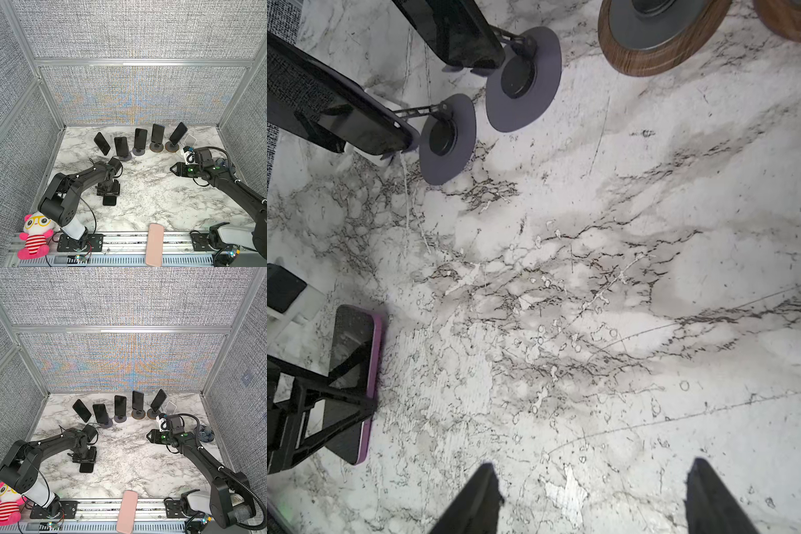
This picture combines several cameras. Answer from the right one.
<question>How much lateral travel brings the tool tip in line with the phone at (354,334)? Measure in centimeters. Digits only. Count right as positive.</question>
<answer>-23.6</answer>
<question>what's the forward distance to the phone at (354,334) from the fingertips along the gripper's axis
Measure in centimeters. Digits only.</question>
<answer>24.1</answer>
